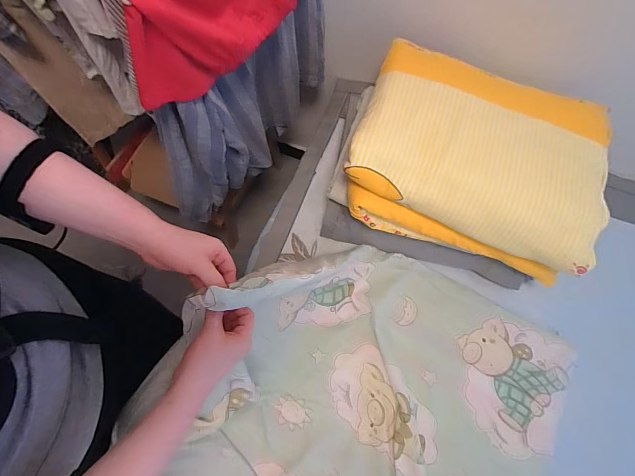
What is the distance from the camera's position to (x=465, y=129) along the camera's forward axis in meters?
0.677

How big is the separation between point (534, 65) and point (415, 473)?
1.177m

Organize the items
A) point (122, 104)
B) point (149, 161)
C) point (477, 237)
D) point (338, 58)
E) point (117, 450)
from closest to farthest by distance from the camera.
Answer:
point (117, 450), point (477, 237), point (122, 104), point (338, 58), point (149, 161)

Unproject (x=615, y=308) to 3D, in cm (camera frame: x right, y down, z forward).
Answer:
(74.4, 17.7, 83.8)

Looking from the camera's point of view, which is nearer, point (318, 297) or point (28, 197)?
point (28, 197)

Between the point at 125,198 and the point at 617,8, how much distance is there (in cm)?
126.5

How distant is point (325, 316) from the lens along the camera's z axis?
81.2cm

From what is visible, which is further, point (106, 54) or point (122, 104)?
point (122, 104)

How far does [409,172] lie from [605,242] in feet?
2.164

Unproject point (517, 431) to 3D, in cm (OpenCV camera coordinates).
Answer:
(45.4, 44.1, 76.4)

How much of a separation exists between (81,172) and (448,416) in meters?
0.835

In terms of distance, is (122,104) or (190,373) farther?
(122,104)

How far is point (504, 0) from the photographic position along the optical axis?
2.874 ft

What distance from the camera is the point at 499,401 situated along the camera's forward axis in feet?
2.561

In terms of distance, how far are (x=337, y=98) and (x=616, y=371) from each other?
39.50 inches

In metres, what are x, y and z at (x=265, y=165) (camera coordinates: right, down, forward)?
(-0.144, -0.200, 0.933)

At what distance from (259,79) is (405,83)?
33.9 cm

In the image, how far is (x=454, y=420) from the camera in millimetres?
763

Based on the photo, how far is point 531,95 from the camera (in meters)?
0.758

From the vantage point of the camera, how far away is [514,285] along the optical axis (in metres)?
0.830

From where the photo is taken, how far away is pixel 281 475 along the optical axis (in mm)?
718

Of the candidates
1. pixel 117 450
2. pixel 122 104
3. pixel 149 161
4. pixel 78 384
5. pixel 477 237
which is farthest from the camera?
pixel 149 161

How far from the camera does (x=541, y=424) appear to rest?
30.28 inches
